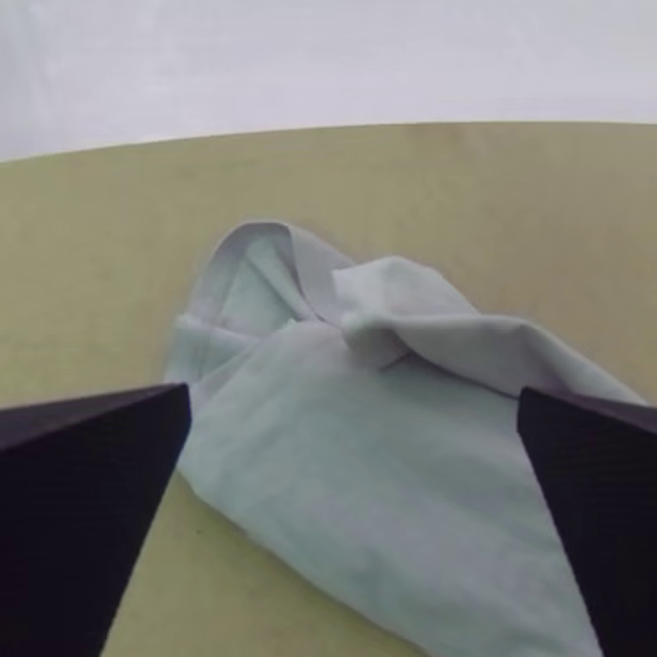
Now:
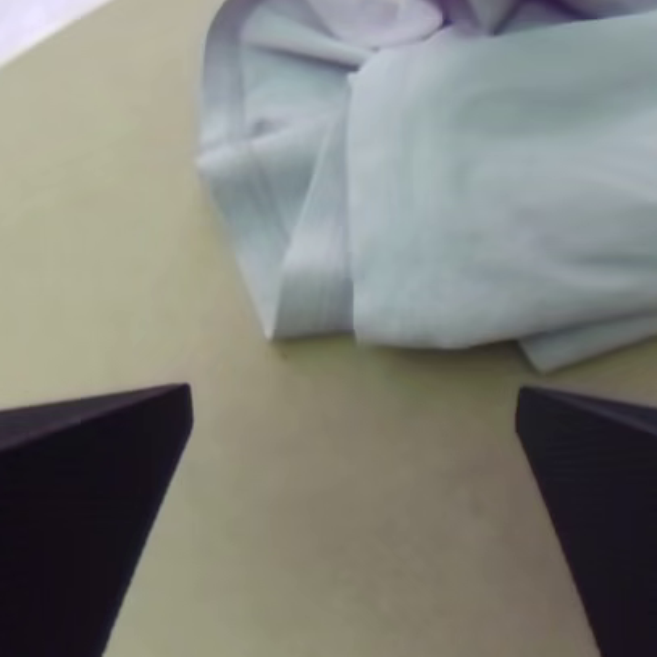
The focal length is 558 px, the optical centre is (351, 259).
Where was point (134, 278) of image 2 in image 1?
hidden
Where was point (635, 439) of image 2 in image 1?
on the gripper
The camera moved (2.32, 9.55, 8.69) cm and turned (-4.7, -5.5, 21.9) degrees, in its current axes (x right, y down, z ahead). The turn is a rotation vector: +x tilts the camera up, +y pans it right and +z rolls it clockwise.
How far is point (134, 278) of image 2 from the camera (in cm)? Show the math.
Match in image 1: hidden, so can't triangulate
Depth ≈ 18.9 cm
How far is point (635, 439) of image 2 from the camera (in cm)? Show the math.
Match in image 1: it moves with the camera, so can't triangulate
Depth ≈ 6.8 cm
